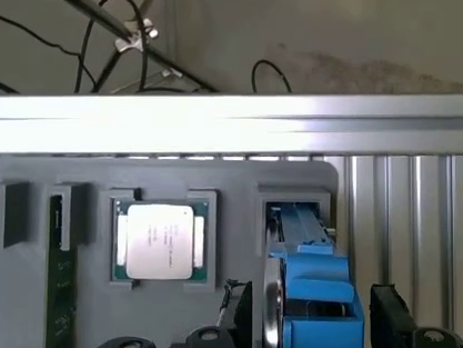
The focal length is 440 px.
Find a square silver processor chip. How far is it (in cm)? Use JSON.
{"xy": [159, 229], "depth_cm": 24.5}
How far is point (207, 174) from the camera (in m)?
0.262
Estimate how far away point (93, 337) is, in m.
0.257
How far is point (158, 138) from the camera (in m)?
0.267
